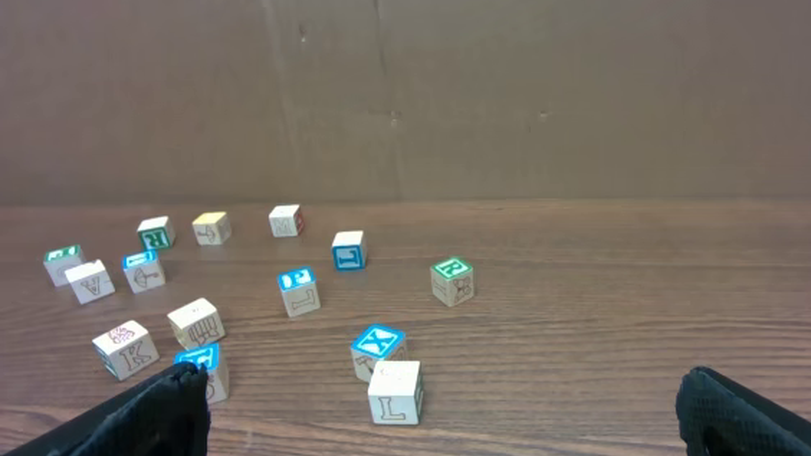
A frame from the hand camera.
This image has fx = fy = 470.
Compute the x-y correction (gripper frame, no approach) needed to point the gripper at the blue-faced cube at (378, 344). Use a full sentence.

The alignment correction needed for the blue-faced cube at (378, 344) in the tool frame is 5.7 cm to the left and 15.2 cm down.

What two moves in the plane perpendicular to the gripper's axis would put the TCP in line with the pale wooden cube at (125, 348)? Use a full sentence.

In the gripper frame, pointing the fingers straight at the pale wooden cube at (125, 348) calls for a shift of 25.8 cm to the left and 17.1 cm down.

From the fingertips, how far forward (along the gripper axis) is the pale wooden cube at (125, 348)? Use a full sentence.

Projected onto the approach axis, the distance from the fingertips to the pale wooden cube at (125, 348) comes to 21.1 cm.

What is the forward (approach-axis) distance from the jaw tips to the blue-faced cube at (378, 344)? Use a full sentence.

Ignoring sideways offset, the blue-faced cube at (378, 344) is ahead of the fingertips along the gripper's pointing direction by 19.7 cm.

